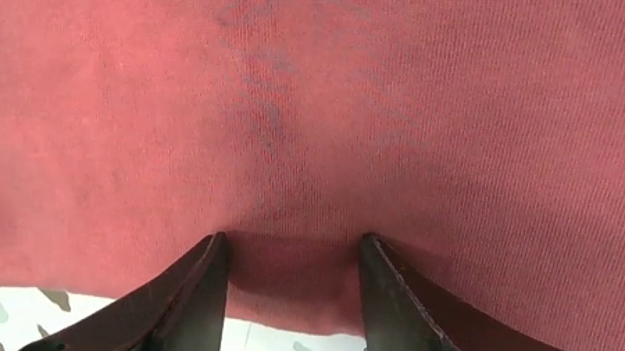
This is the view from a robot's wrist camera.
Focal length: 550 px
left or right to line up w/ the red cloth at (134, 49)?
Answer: Left
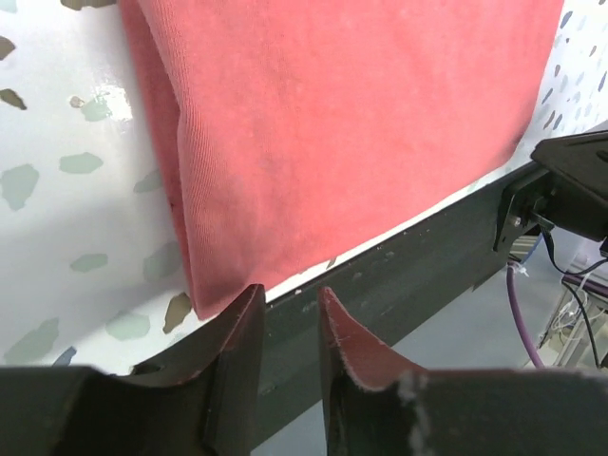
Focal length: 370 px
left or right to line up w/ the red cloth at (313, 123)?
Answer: Right
